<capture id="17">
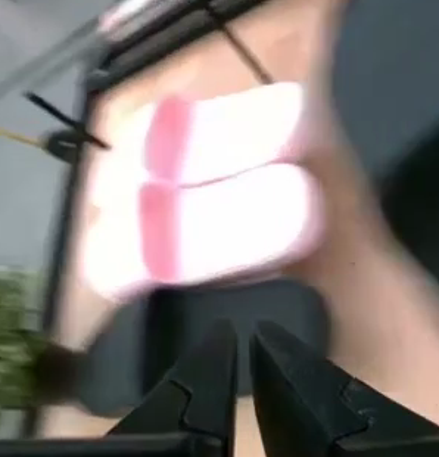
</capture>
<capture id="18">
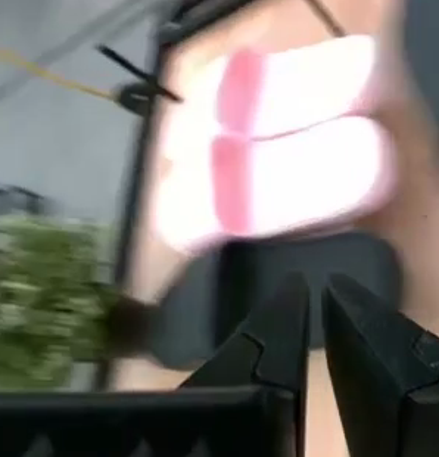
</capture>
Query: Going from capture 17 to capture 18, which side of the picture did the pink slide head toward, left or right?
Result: Right
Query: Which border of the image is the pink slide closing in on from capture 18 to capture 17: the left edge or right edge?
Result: Left edge
